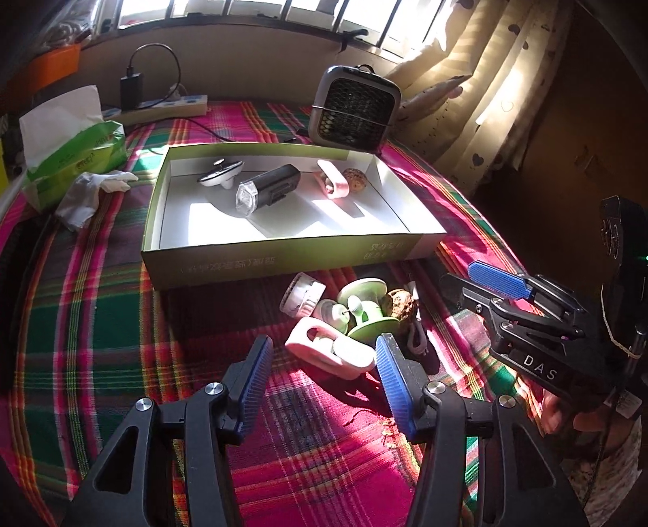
<question>The black cylindrical bike light @ (267,189) vs the spot at (116,329): is the first one farther from the camera?</question>
<answer>yes</answer>
<question>Distance of the shallow cardboard box @ (283,260) from the lens?</question>
<answer>about 15.6 cm</answer>
<question>Please tell me the depth of the pink looped clip @ (332,180) as seen from the camera.</question>
<answer>about 23.7 cm</answer>
<question>Would you say the spot at (534,225) or the spot at (267,211) is farther from the camera?</question>
<answer>the spot at (534,225)</answer>
<question>Identify whichever of the pale green spool @ (364,308) and the wrinkled brown walnut @ (355,178) lies farther from the camera.</question>
<answer>the wrinkled brown walnut</answer>
<question>What's the z-distance of the spot at (473,268) from the camera?</question>
<answer>about 18.4 cm</answer>
<question>Nearer to camera: the spot at (199,224), or the spot at (247,300)?</question>
<answer>the spot at (247,300)</answer>
<question>Is the spot at (478,397) at less than 8 cm from the camera?</question>
<answer>no</answer>
